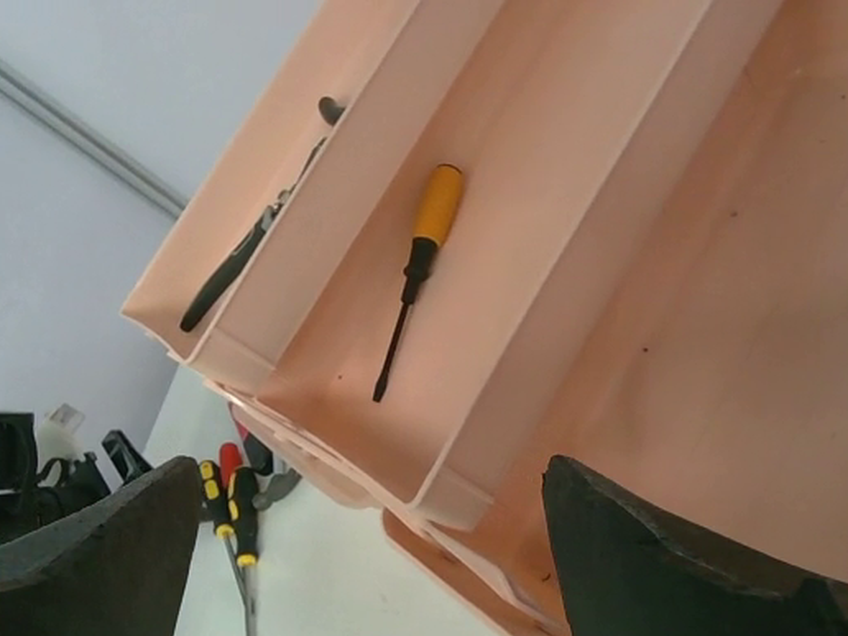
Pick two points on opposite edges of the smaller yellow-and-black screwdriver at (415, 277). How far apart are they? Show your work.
Actual size ≈ 15.8 cm
Endpoints: (375, 399), (453, 166)
Size in pixels = sqrt((453 - 375)^2 + (399 - 166)^2) = 246 px
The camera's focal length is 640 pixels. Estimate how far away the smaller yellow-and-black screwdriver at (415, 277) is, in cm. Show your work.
Depth = focal length * actual size / size in pixels = 640 * 15.8 / 246 = 41.1 cm
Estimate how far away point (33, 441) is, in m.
0.462
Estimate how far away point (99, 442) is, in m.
0.897
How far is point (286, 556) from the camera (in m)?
0.573
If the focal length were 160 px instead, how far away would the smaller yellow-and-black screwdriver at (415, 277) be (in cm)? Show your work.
Depth = focal length * actual size / size in pixels = 160 * 15.8 / 246 = 10.3 cm
